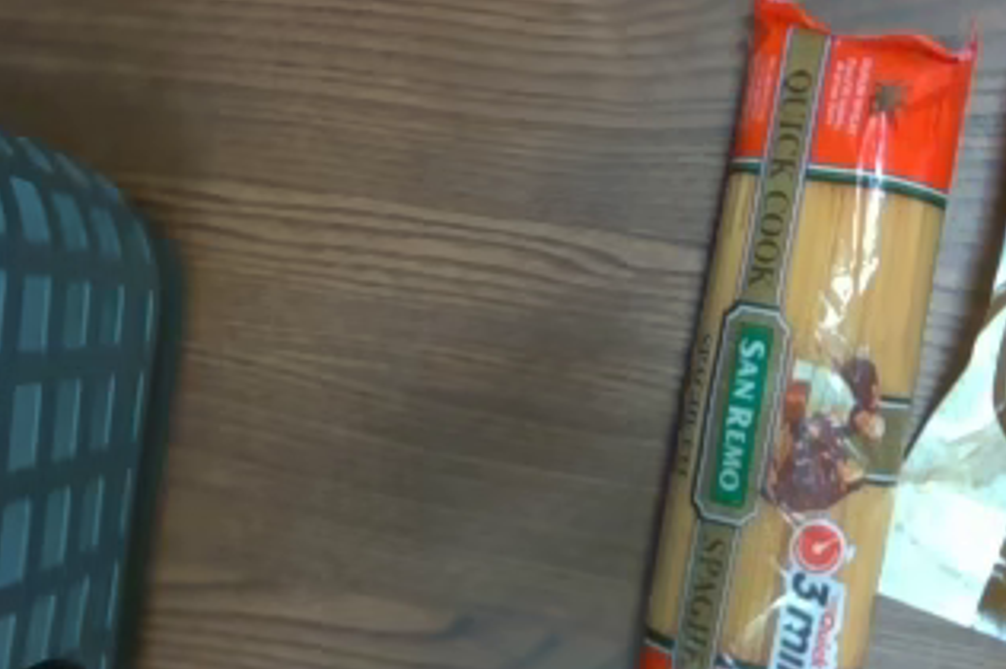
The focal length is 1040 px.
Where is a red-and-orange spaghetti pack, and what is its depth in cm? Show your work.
Position in the image: (794, 428)
Edges: (682, 402), (904, 445)
Apparent size = √((904 − 682)² + (445 − 402)²) = 226 px
True size ≈ 8.3 cm
Depth = focal length × true size ÷ apparent size = 1040 × 8.3 ÷ 226 = 38.2 cm
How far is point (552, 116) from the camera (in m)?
0.41
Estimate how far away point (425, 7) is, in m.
0.42
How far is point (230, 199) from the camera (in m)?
0.43
